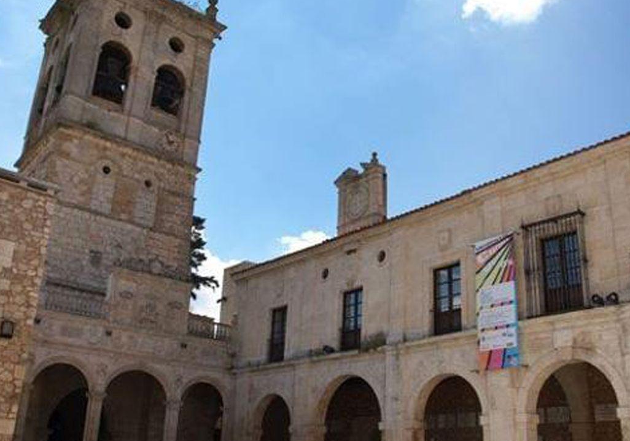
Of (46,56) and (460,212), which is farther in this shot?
(46,56)

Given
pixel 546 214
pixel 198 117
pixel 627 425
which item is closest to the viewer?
pixel 627 425

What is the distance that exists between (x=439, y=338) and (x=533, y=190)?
410 cm

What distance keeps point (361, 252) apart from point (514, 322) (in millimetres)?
5839

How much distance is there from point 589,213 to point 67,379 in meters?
15.7

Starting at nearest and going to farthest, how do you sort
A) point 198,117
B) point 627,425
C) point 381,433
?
point 627,425 < point 381,433 < point 198,117

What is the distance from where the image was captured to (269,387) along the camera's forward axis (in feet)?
68.6

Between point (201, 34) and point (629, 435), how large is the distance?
2254cm

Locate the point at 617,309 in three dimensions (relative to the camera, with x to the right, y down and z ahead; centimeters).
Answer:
(588, 174, 1320)

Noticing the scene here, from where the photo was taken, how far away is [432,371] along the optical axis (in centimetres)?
1638

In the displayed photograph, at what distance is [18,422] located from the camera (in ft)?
58.0

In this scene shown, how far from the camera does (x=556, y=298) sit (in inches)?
576

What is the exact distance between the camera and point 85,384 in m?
21.2

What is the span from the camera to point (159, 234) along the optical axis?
971 inches

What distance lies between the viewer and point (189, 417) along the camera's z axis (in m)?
22.7

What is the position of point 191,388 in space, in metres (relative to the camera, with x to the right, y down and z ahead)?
(-4.15, 5.64, 22.98)

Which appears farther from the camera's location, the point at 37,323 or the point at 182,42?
the point at 182,42

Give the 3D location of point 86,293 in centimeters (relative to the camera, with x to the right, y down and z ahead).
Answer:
(-700, 225, 2100)

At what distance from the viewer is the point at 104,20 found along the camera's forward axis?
2558cm

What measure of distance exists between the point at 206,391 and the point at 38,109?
13538mm

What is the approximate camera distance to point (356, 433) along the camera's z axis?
20.7m

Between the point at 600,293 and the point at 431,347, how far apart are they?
4383mm

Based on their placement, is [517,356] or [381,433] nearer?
[517,356]
